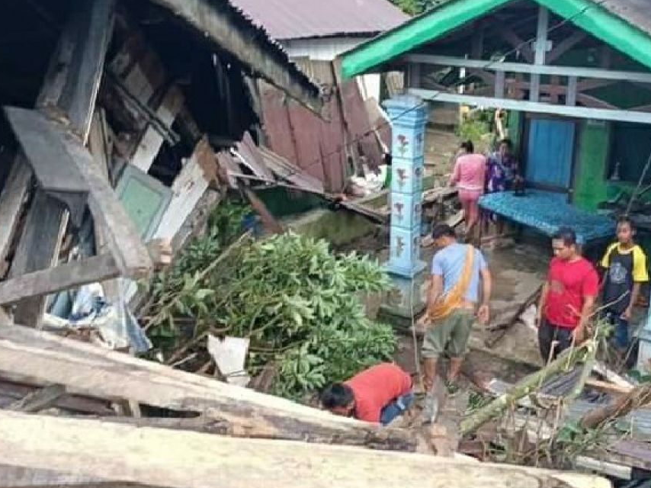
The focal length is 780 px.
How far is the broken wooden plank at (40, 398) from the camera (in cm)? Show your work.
Opposite edges: (9, 408), (65, 388)
Physical span ≈ 17.1 cm
Span in pixels = √((65 - 9)² + (408 - 388)²) = 59 px
Distance = focal length × physical span / span in pixels = 780 × 17.1 / 59 = 226.1 cm
